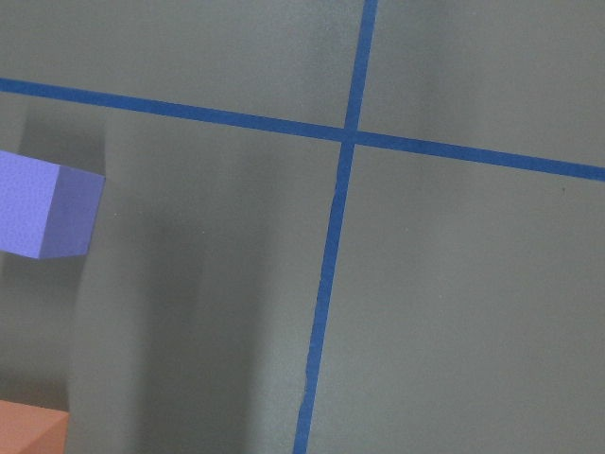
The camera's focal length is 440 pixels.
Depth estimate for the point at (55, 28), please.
0.332 m
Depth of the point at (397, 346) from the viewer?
0.328 m
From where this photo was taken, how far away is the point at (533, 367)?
0.327 m
